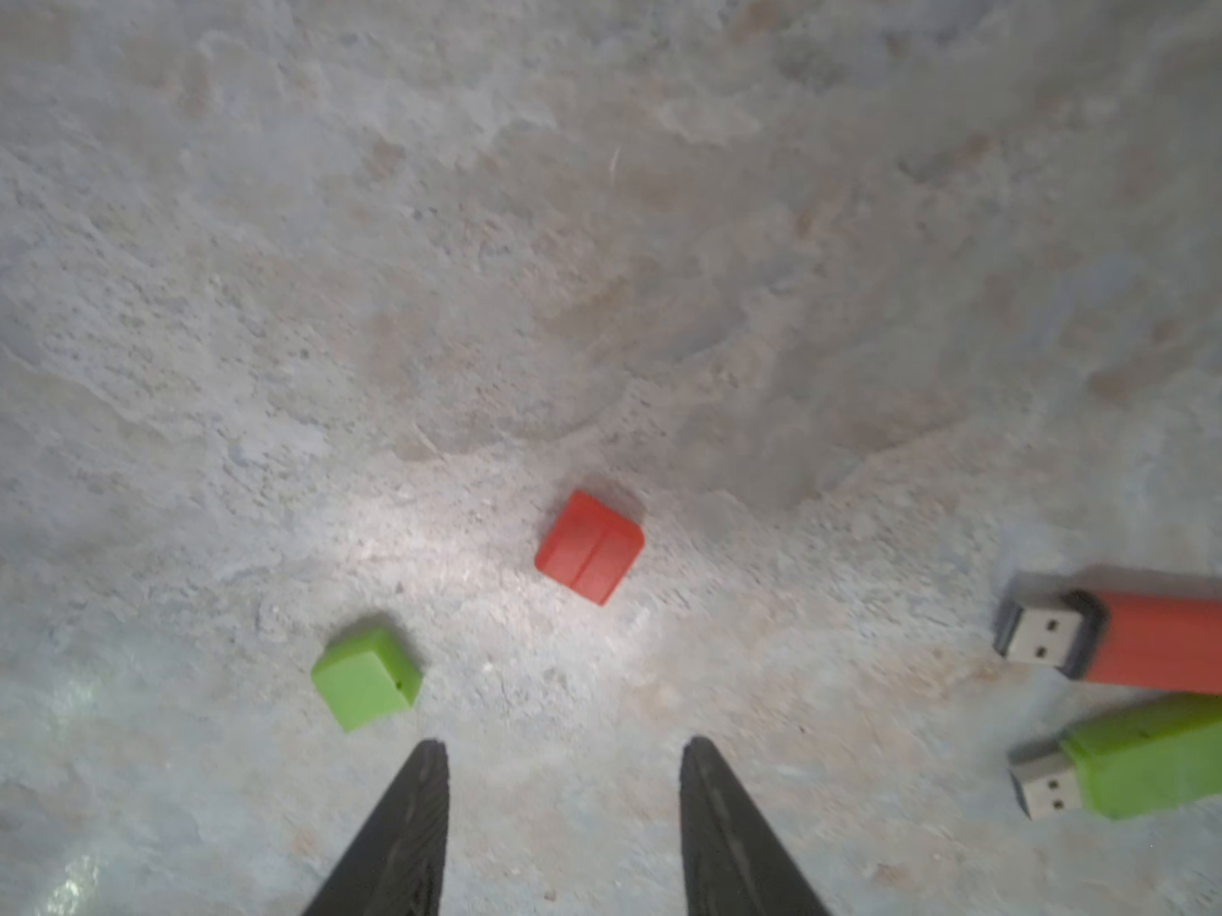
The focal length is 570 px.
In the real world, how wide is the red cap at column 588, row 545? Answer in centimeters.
1.8 cm or so.
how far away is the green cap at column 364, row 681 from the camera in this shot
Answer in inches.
5.0 in from the camera.
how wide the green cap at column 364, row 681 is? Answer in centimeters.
2.0 cm
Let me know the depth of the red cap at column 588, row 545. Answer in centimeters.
Looks like 11.4 cm.
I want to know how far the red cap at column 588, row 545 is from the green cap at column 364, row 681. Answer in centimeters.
About 5.9 cm.
